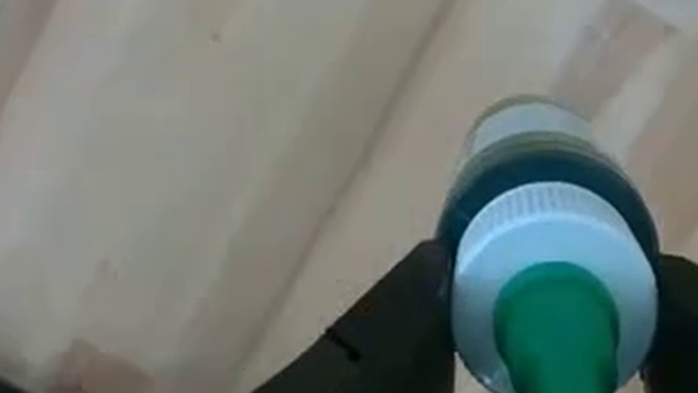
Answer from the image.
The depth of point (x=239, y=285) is 339 mm.
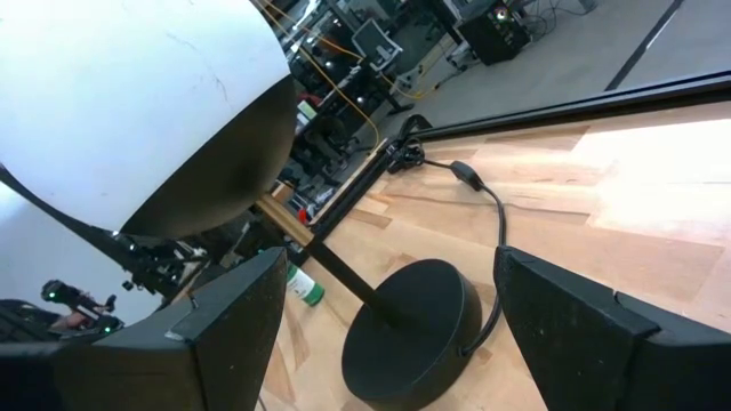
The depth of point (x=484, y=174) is 485 mm.
